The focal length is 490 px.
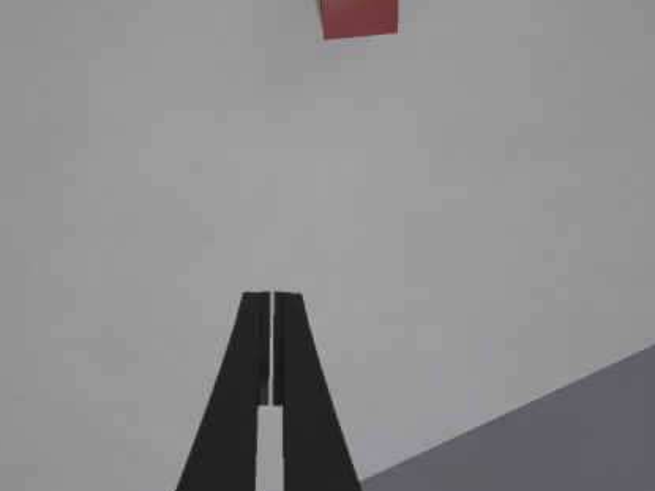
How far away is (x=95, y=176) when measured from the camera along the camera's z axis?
0.806 feet

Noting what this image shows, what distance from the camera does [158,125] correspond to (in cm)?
23.2

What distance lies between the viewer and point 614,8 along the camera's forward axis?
8.44 inches

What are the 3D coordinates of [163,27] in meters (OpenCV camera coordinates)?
(-0.073, -0.097, 0.205)

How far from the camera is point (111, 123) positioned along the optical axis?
0.753 feet

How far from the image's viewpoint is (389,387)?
34.8 cm

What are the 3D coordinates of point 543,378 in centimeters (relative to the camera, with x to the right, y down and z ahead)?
(13.6, 8.4, 34.5)

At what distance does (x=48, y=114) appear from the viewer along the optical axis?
22.5 centimetres

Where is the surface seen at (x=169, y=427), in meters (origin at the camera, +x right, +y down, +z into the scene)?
(-0.119, 0.135, 0.368)

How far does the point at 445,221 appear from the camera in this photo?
27.2 centimetres

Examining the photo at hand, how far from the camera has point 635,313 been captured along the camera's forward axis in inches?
12.38

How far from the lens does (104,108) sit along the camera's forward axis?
22.5 cm
